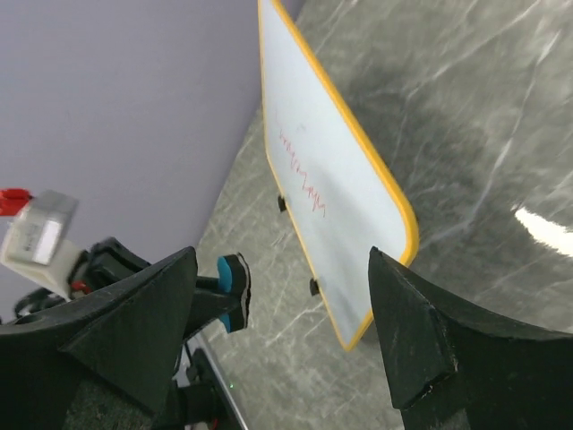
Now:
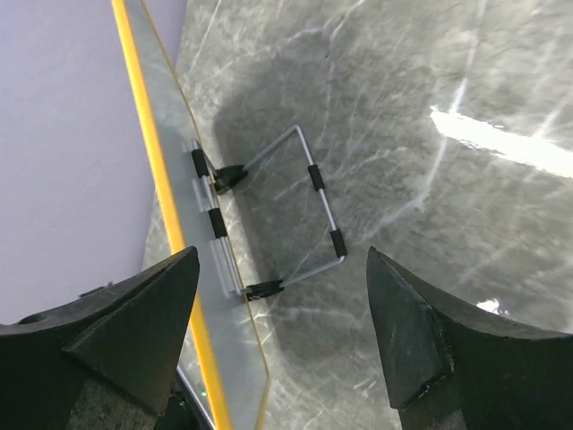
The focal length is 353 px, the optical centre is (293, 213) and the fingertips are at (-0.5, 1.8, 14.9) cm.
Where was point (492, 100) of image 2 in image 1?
[529, 157]
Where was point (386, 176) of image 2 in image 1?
[439, 203]
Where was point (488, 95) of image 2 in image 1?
[526, 153]
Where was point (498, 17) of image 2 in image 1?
[538, 102]
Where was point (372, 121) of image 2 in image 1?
[433, 162]
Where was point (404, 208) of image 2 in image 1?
[452, 229]
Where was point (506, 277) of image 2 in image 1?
[529, 285]
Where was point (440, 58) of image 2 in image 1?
[493, 123]
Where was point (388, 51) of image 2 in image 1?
[452, 113]
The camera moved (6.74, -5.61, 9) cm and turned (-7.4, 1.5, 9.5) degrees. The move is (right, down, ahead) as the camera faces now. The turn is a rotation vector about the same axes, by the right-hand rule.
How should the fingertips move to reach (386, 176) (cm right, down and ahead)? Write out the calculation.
Match in image 1: (439, 203)
Lens distortion: small
Corrected for the turn = (439, 203) rotated by (7.4, -1.5, -9.5) degrees = (423, 134)
Shift in y = 134 - 176 = -42 px
Pixels from centre = 134 - 213 = -79 px
Depth = (focal length * move down - pixels from centre * move ahead) / shift = (353 * (-5.61) - (-79) * 9) / (-42) = (-1980.33 - (-711)) / (-42) = -1269.33 / (-42) = 30.2 cm
Right of the camera = (x - centre x) * depth / focal length = (386 - 293) * 30.2 / 353 = 8.0 cm
Down from the camera = (y - centre y) * depth / focal length = (176 - 213) * 30.2 / 353 = -3.2 cm
Offset = (right, down, depth) - fingertips = (8.0, -3.2, 30.2) - (-0.5, 1.8, 14.9) = (8.5, -5.0, 15.3) cm
If I closed now, would that point be between the fingertips? no
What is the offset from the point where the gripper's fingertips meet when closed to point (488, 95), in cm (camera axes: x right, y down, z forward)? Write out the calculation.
Match in image 1: (526, 153)
Lens distortion: small
Corrected for the turn = (526, 153) rotated by (7.4, -1.5, -9.5) degrees = (504, 68)
Shift in y = 68 - 95 = -27 px
Pixels from centre = 68 - 213 = -145 px
Depth = (focal length * move down - pixels from centre * move ahead) / shift = (353 * (-5.61) - (-145) * 9) / (-27) = (-1980.33 - (-1305)) / (-27) = -675.33 / (-27) = 25.0 cm
Right of the camera: about 14.0 cm
Down from the camera: about -8.4 cm
Offset = (right, down, depth) - fingertips = (14.0, -8.4, 25.0) - (-0.5, 1.8, 14.9) = (14.5, -10.2, 10.1) cm
If I closed now, would that point be between the fingertips? no
